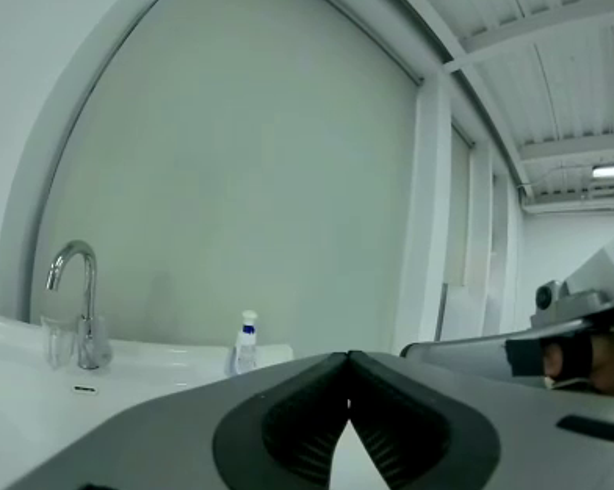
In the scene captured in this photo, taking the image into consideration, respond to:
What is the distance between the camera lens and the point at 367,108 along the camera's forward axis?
1134 mm

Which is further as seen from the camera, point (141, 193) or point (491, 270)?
point (491, 270)

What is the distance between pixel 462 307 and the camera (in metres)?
1.78

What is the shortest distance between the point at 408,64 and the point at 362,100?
0.71m

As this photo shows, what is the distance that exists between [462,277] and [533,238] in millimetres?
2399

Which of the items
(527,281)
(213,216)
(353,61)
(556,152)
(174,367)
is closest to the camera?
(174,367)

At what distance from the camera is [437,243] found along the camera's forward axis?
122.8cm

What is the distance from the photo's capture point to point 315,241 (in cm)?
95.7

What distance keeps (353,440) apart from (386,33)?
1.96 m

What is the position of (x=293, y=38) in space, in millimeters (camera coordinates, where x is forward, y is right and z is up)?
(883, -96, 938)

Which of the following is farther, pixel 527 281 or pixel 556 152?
pixel 527 281

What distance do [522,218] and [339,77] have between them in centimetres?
369.9

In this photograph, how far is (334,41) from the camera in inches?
39.70

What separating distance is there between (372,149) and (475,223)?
1.42 m

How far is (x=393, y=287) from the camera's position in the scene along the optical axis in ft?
4.06

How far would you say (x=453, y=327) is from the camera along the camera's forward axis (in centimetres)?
181.2

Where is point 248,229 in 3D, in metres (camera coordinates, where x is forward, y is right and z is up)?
(0.811, -0.201, 0.053)

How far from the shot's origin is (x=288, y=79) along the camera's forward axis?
2.892 ft

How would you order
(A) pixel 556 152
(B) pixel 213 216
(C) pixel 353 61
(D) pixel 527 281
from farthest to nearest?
(D) pixel 527 281 → (A) pixel 556 152 → (C) pixel 353 61 → (B) pixel 213 216

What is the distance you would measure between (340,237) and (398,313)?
0.63 metres

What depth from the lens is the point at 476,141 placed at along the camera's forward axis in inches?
75.24

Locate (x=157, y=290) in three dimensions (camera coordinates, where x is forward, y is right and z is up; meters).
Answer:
(0.655, -0.444, -0.132)

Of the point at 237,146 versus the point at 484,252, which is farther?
the point at 484,252
